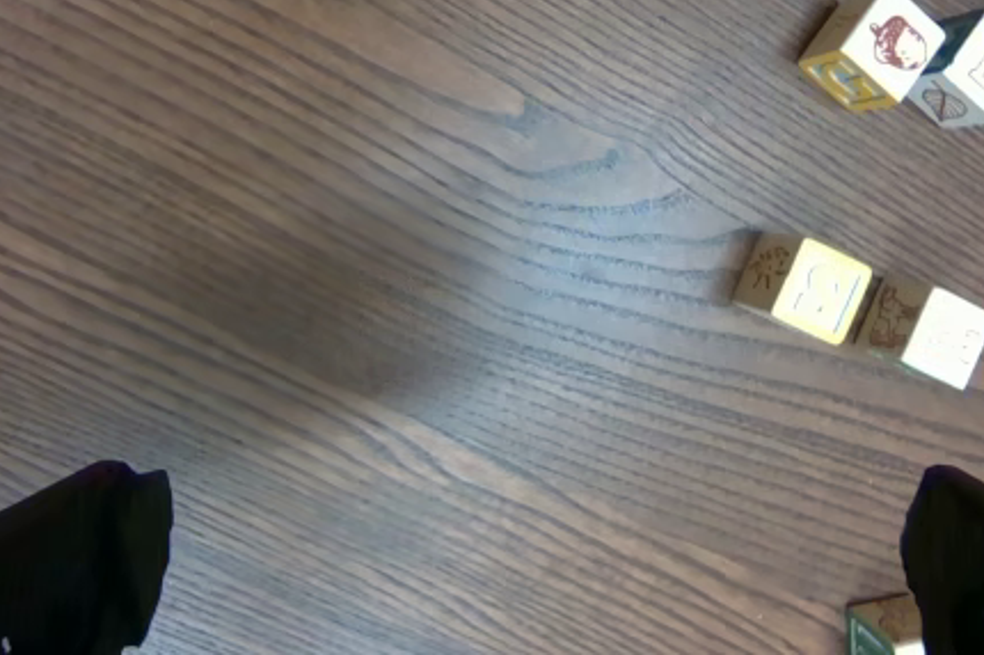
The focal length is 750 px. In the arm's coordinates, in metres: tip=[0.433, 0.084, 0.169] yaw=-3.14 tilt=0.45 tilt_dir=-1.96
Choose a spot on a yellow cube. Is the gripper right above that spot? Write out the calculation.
Yellow cube: at (804, 285)
Spot straight below the gripper: (416, 316)
Offset right in the image ≈ 0.134 m
Offset up in the image ≈ 0.013 m
Image right, in the arm's axes = (cos(yaw), sin(yaw)) = (cos(-3.14), sin(-3.14)) = (-1.000, -0.002)
Image up, in the arm's axes = (-sin(yaw), cos(yaw)) = (0.002, -1.000)
Move = offset right × image right + offset up × image up = 0.134 × (-1.000, -0.002) + 0.013 × (0.002, -1.000) = (-0.134, -0.013) m
Target = tip + move = (0.433, 0.084) + (-0.134, -0.013) = (0.299, 0.071) m
Length of the move = √((-0.134)² + (-0.013)²) = 0.135 m
Lined up (within 0.02 m)? 0.135 ≥ 0.02, so no
